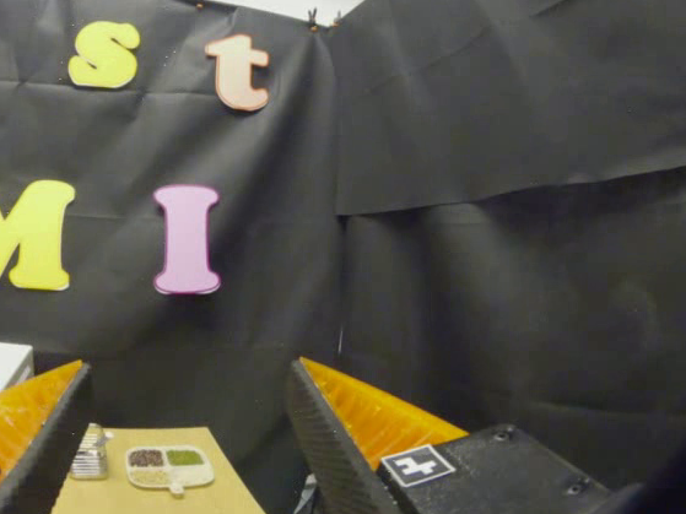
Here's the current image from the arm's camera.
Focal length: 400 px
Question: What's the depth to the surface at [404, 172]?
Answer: 0.908 metres

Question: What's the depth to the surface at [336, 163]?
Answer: 1.089 metres

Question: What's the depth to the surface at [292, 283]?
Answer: 1.027 metres

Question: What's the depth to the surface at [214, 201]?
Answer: 0.936 metres

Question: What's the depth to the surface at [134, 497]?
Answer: 0.492 metres

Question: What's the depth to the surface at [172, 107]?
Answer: 0.893 metres

